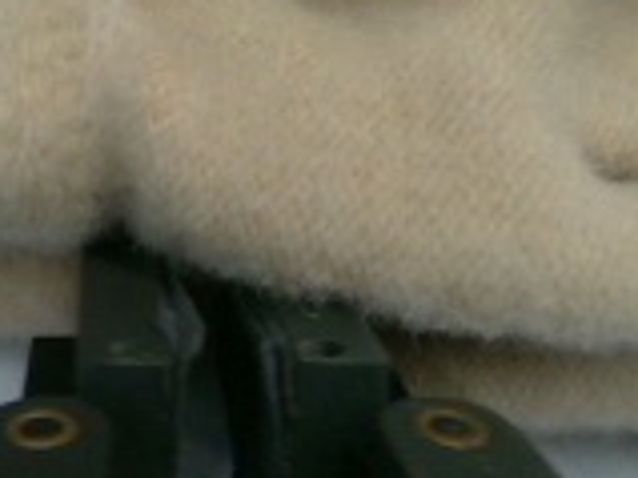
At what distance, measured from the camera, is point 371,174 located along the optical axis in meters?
0.087

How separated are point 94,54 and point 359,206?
0.097 feet

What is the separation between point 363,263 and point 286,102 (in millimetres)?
18

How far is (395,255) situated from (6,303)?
43 millimetres

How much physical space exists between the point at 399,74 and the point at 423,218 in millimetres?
16

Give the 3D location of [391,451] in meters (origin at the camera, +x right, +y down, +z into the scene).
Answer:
(0.005, 0.016, 0.069)

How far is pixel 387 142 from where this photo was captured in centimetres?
8.9

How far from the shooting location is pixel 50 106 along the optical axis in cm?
7.9

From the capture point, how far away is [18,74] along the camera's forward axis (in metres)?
0.078

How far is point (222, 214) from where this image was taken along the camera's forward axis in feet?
0.277

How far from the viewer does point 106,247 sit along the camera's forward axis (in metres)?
0.091

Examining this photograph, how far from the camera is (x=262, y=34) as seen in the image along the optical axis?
0.092 meters

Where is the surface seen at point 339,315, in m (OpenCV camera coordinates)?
(0.001, 0.007, 0.084)

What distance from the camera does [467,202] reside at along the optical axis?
88mm

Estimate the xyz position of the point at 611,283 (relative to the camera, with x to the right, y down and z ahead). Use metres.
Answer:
(0.026, 0.004, 0.089)

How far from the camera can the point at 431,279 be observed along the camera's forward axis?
0.087m
